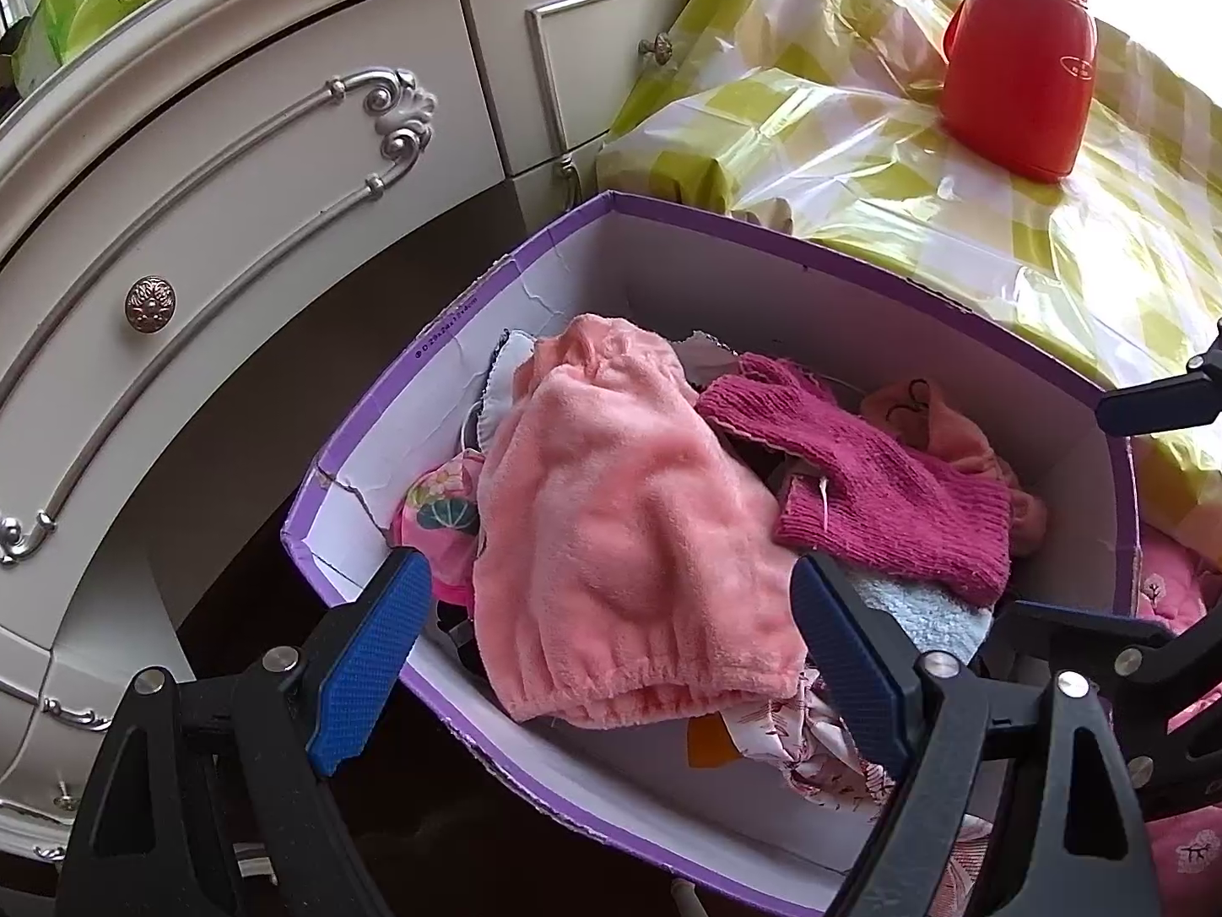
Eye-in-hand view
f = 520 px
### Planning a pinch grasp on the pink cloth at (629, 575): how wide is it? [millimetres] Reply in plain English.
The estimated width of the pink cloth at (629, 575) is 125 millimetres.

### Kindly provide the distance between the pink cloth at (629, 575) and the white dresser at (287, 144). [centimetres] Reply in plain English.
The vector from the pink cloth at (629, 575) to the white dresser at (287, 144) has a length of 27 centimetres.

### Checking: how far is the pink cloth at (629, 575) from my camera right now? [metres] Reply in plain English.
From where the picture was taken, the pink cloth at (629, 575) is about 0.19 metres away.

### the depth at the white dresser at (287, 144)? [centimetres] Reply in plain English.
The distance between the lens and the white dresser at (287, 144) is 21 centimetres.

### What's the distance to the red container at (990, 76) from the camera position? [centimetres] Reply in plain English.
The camera is separated from the red container at (990, 76) by 26 centimetres.

